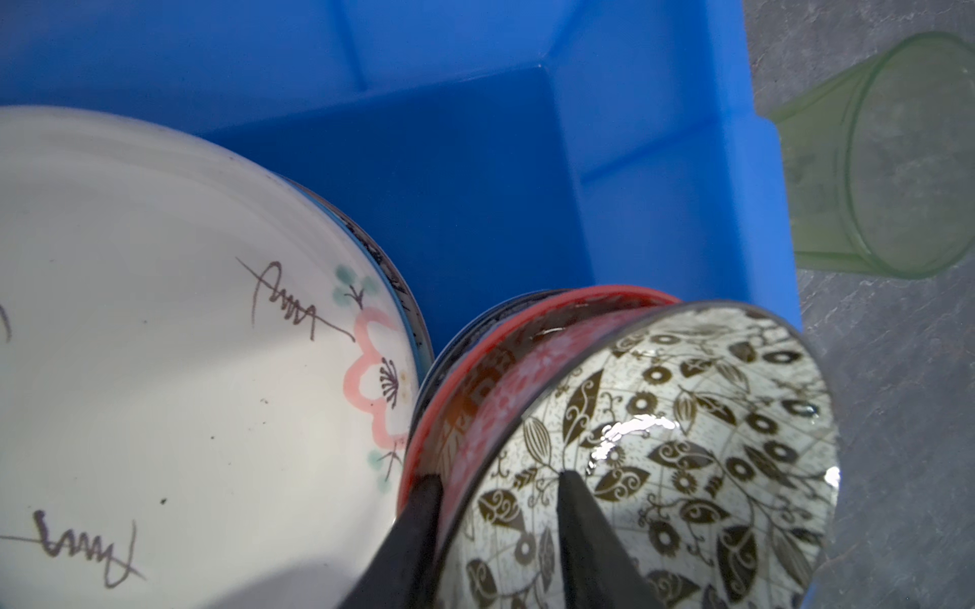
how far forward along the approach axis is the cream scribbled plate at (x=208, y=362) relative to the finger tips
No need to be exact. Along the gripper's pointing direction, the cream scribbled plate at (x=208, y=362) lies ahead of the fingertips by 5 cm.
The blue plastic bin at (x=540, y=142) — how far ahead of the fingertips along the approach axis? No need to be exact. The forward distance from the fingertips along the approach axis to the blue plastic bin at (x=540, y=142) is 14 cm.
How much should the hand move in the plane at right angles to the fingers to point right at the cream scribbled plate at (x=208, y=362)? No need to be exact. Before approaching the cream scribbled plate at (x=208, y=362), the arm must first move 11 cm to the left and 1 cm up.
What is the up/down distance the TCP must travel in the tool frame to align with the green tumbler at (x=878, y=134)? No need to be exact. The up/down offset of the green tumbler at (x=878, y=134) from the tool axis, in the gripper frame, is 8 cm up.
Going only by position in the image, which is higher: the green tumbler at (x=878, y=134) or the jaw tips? In the image, the green tumbler at (x=878, y=134) appears higher than the jaw tips.
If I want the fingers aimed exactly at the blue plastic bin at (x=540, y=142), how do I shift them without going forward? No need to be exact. The gripper is lined up with the blue plastic bin at (x=540, y=142) once it moves 3 cm to the right and 8 cm up.
